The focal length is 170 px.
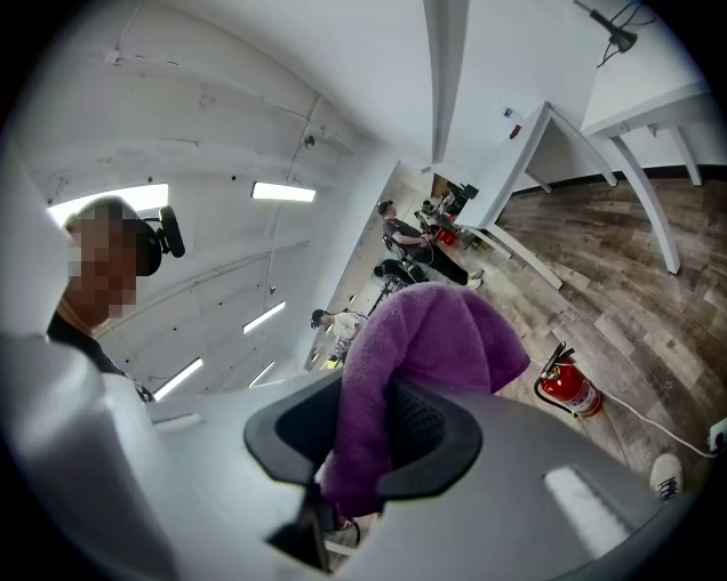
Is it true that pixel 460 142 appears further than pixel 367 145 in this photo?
No

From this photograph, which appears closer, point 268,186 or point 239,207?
point 268,186

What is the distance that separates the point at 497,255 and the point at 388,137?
2525mm

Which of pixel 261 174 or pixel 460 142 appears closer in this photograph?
pixel 460 142

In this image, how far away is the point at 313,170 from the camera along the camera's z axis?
262.7cm

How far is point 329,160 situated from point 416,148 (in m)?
1.585

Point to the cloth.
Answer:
[426,352]

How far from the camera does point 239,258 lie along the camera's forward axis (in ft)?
8.579

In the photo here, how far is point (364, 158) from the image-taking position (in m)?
2.988

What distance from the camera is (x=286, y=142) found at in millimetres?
1826

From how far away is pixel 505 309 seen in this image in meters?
1.205

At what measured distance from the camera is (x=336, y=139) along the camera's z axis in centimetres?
235.5

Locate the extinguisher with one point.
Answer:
[569, 389]

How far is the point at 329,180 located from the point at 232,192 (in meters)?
1.992

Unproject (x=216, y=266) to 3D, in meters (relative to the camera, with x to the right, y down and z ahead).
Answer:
(-2.284, -0.363, 2.239)

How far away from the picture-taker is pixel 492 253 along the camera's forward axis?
1.937 m

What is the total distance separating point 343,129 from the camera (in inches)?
90.01

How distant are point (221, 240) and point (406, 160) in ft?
11.521

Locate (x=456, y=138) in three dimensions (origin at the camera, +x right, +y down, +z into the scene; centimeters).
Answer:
(110.5, -182.9, 151.2)
